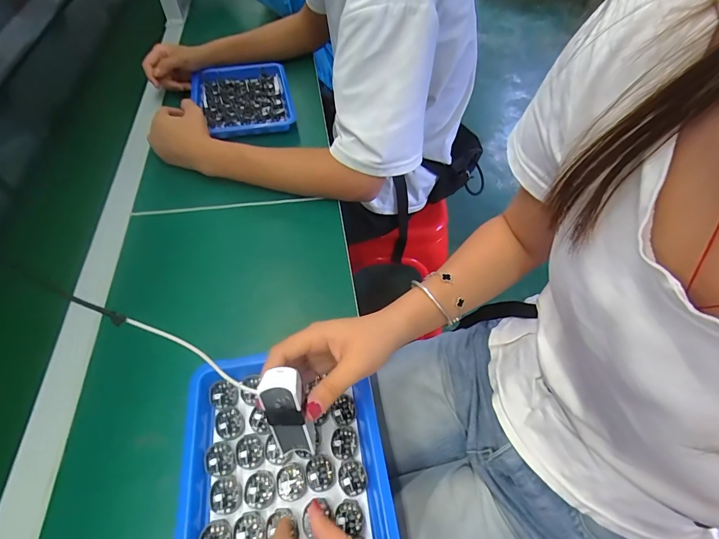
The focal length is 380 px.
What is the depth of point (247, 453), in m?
0.35
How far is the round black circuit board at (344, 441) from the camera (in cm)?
35.6
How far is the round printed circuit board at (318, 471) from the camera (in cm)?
33.9
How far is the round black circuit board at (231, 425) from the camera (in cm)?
36.4
